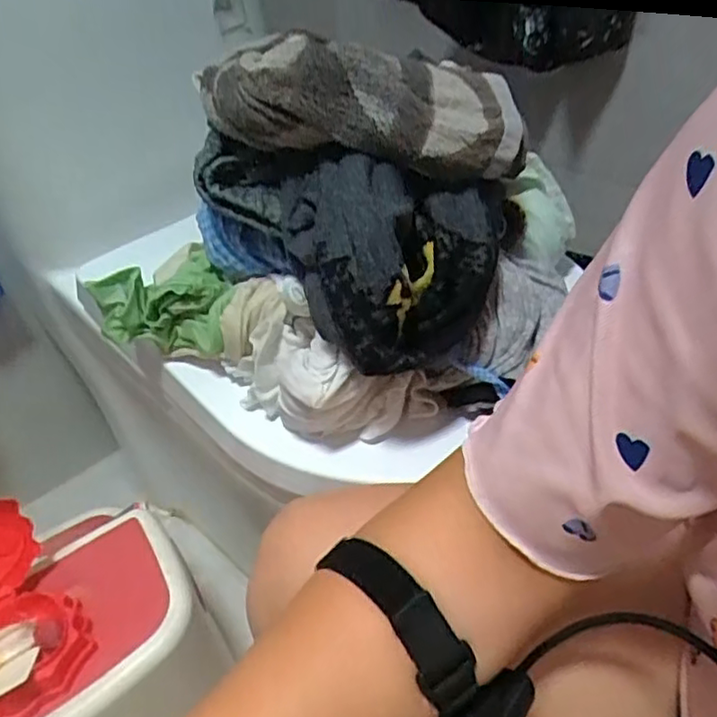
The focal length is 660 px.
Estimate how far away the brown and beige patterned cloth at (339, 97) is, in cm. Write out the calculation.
Edge pixels: (194, 76), (525, 130)
Real span ≈ 21.1 cm
Span in the image = √((525 - 194)² + (130 - 76)²) = 335 px
Depth = focal length × real span / span in the image = 660 × 21.1 / 335 = 41.6 cm
